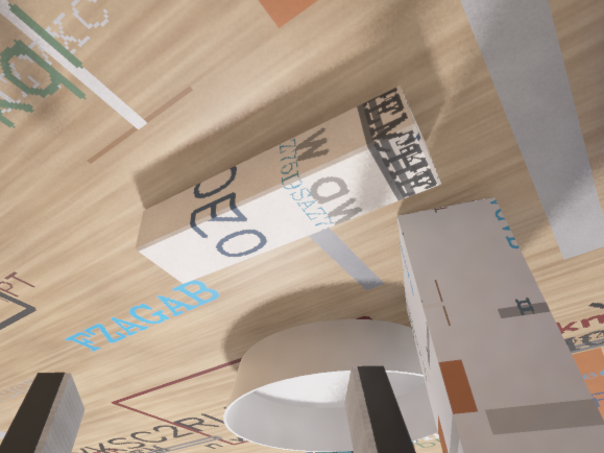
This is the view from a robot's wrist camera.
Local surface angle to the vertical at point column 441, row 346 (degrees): 0 degrees
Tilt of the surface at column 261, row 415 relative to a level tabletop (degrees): 74 degrees
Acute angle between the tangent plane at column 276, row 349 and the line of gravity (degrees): 16 degrees
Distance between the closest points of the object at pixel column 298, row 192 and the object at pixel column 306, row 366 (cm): 6.5 cm
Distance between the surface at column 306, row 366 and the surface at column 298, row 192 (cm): 9.4 cm
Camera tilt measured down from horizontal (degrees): 40 degrees
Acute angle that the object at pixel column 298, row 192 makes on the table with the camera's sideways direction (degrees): 28 degrees
